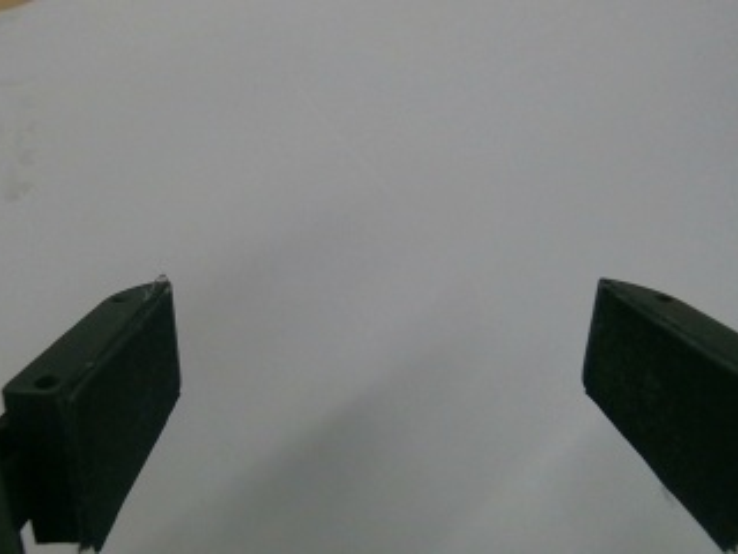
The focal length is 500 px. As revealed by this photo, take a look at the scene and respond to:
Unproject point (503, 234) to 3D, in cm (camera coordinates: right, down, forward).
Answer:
(5.1, -1.6, 19.5)

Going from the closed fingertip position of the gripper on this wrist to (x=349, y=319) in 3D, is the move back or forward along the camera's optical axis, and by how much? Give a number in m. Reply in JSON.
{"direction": "forward", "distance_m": 0.057}

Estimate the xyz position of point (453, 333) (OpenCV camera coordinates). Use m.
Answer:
(0.027, 0.019, 0.169)

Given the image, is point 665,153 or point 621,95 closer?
point 665,153

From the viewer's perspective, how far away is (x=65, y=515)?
64 mm

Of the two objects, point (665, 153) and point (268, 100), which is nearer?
point (665, 153)

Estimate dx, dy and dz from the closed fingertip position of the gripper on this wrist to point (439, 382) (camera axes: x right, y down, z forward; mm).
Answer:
(21, 25, 44)

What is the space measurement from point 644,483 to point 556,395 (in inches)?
1.21

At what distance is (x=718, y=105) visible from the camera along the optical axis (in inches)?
9.55

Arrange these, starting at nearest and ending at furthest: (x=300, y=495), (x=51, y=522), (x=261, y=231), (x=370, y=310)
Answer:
(x=51, y=522)
(x=300, y=495)
(x=370, y=310)
(x=261, y=231)

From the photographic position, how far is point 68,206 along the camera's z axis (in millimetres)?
202

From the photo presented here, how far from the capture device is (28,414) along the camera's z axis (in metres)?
0.060

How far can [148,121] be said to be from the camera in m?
0.236

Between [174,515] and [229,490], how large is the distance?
0.053 feet

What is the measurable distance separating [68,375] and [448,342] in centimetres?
12.3

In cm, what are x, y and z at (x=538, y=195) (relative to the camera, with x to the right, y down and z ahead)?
(6.8, -3.3, 20.7)

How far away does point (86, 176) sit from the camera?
8.37 inches

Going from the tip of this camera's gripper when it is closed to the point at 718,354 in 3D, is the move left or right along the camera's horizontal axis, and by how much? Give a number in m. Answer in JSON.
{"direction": "right", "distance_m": 0.048}

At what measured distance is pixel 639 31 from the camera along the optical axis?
28.2 centimetres

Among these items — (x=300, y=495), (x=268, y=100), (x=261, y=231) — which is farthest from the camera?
(x=268, y=100)

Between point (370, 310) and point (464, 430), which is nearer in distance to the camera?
point (464, 430)

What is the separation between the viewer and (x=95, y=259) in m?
0.185

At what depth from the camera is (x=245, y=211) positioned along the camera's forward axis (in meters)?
0.201

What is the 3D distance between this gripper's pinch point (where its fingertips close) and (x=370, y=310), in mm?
60

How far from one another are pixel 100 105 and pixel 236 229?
0.119m

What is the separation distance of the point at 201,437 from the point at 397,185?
0.406 ft

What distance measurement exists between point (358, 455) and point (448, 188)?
0.115 m
